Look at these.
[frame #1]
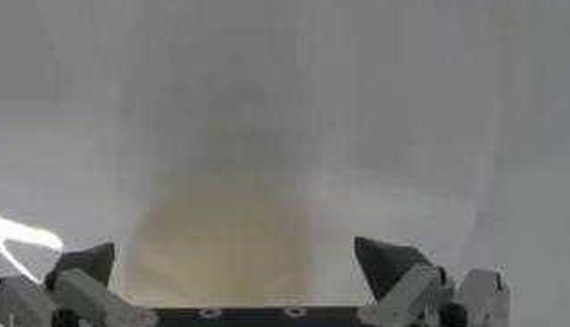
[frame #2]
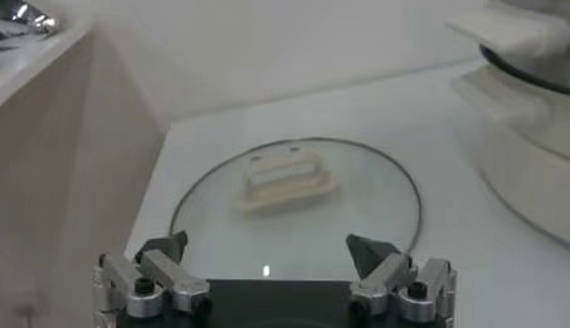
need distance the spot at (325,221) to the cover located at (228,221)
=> 4.4 in.
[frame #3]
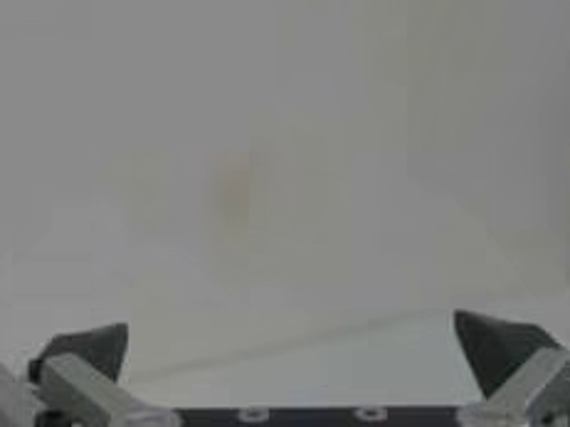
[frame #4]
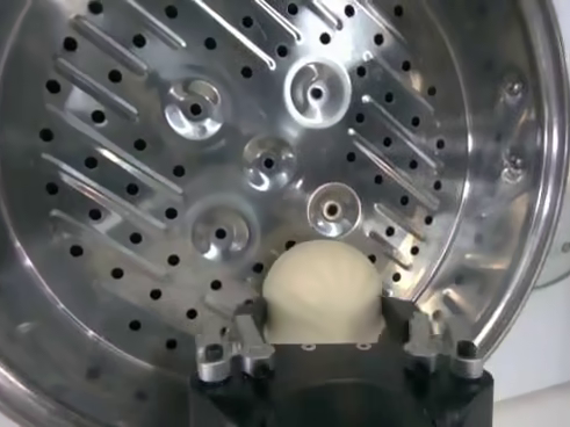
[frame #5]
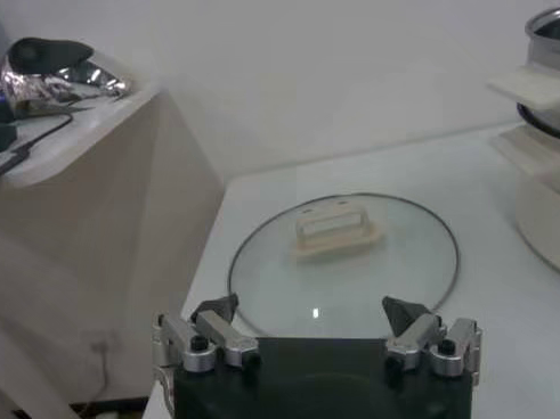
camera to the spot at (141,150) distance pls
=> 29.3 in.
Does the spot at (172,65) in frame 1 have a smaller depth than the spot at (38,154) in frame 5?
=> Yes.
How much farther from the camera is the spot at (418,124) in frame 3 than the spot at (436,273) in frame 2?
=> 18.3 in.
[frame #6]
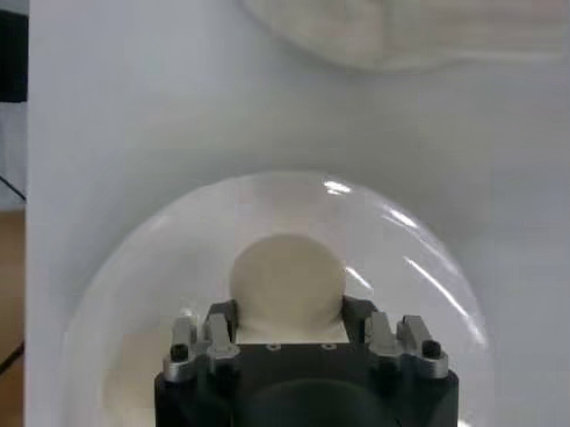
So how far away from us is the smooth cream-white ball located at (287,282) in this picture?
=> 8.8 in.
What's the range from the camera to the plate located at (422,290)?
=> 11.2 in.
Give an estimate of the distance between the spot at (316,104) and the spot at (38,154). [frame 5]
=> 17.0 in.
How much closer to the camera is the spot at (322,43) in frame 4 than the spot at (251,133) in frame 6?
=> 2.3 in.
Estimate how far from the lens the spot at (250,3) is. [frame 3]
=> 24.0 in.
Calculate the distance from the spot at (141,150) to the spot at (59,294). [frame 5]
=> 19.1 in.
